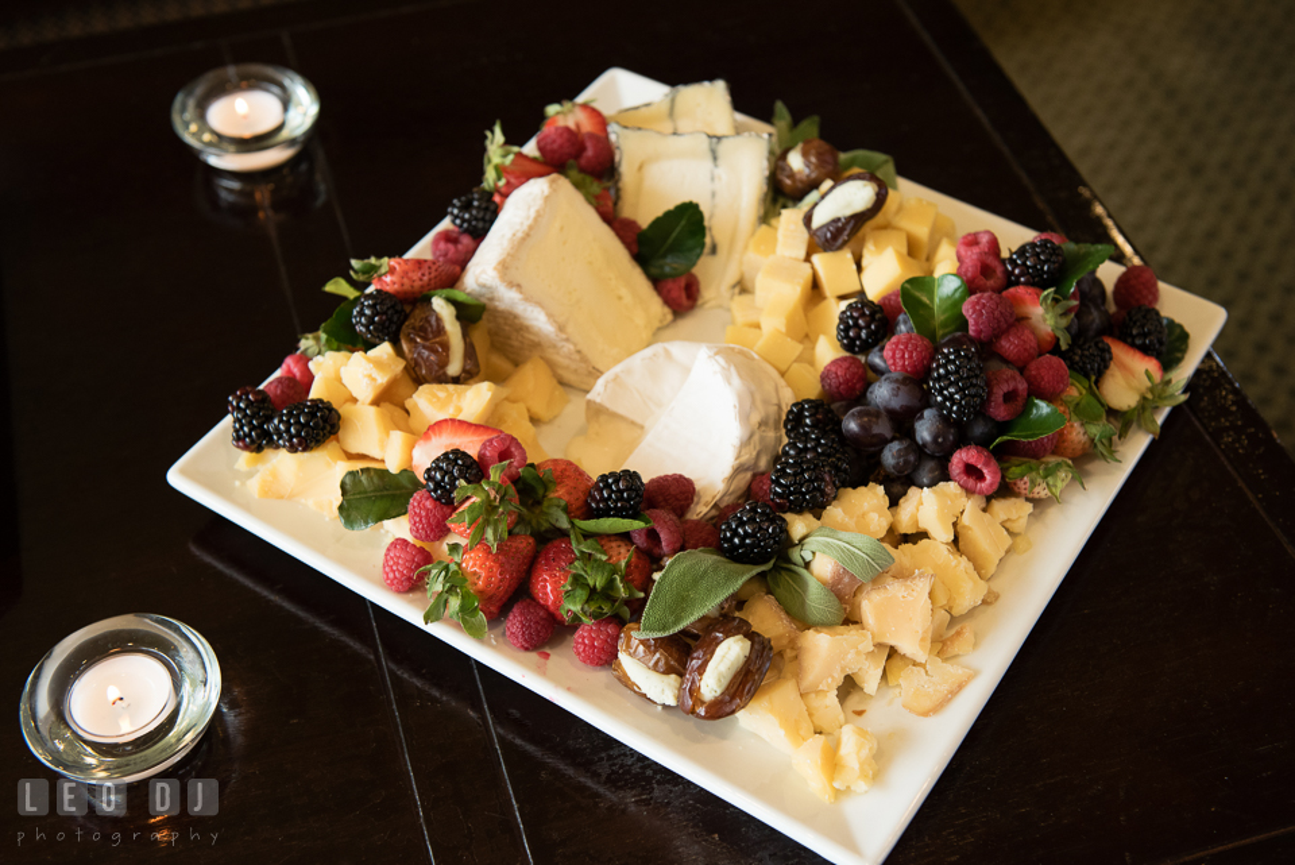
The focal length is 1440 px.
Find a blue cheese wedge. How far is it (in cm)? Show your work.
Location: (703, 184)
Edges: (614, 123), (745, 250)
Apparent size = sqrt((745 - 614)^2 + (250 - 123)^2) = 182 px
True size: about 9.1 cm
Distance from the camera = focal length * true size / apparent size = 1440 * 9.1 / 182 = 72.0 cm
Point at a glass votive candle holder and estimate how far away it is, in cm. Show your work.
Location: (120, 699)
Edges: (27, 740), (215, 657)
Apparent size = sqrt((215 - 27)^2 + (740 - 657)^2) = 206 px
True size: about 8.0 cm
Distance from the camera = focal length * true size / apparent size = 1440 * 8.0 / 206 = 55.9 cm
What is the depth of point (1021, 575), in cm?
58.5
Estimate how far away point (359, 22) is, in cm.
84.8
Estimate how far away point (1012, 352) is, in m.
0.600
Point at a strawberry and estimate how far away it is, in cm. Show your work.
Location: (448, 441)
Edges: (413, 455), (493, 427)
Apparent size = sqrt((493 - 413)^2 + (455 - 427)^2) = 85 px
True size: about 3.5 cm
Distance from the camera = focal length * true size / apparent size = 1440 * 3.5 / 85 = 59.3 cm
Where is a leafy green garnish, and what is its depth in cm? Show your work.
Location: (375, 495)
Edges: (337, 510), (421, 481)
Apparent size = sqrt((421 - 337)^2 + (510 - 481)^2) = 89 px
True size: about 3.6 cm
Distance from the camera = focal length * true size / apparent size = 1440 * 3.6 / 89 = 58.2 cm
